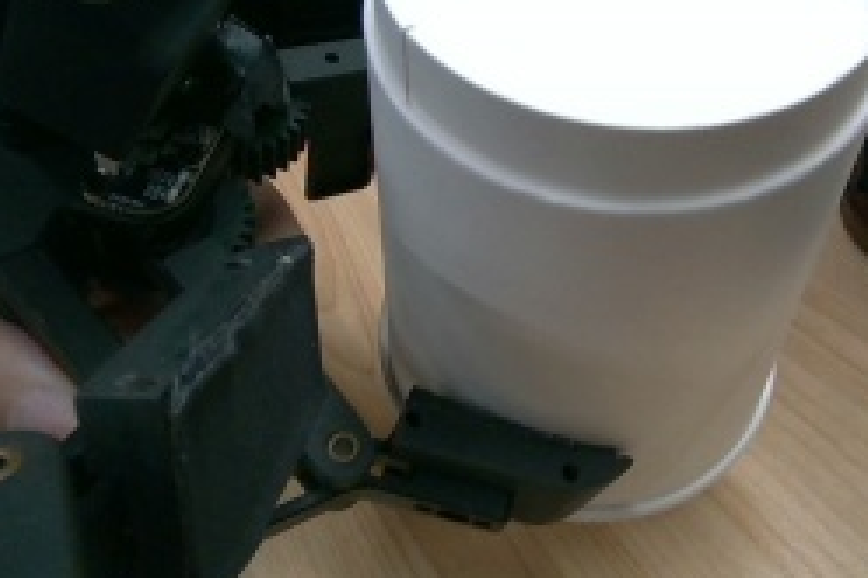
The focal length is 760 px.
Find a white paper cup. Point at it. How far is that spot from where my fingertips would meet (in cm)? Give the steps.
Where the fingertips would meet: at (597, 278), depth ≈ 11.2 cm
White paper cup: at (607, 222), depth ≈ 7.2 cm
Ahead = object depth - fingertip depth = 7.2 - 11.2 = -4.0 cm
Right of the fingertips ≈ -0.2 cm
Down from the fingertips ≈ -0.8 cm
Straight-line distance = √(ahead² + right² + down²) = √((-4.0)² + (-0.2)² + (-0.8)²) = 4.1 cm
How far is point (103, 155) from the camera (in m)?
0.10
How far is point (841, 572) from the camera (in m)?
0.17
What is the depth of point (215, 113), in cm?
12.1
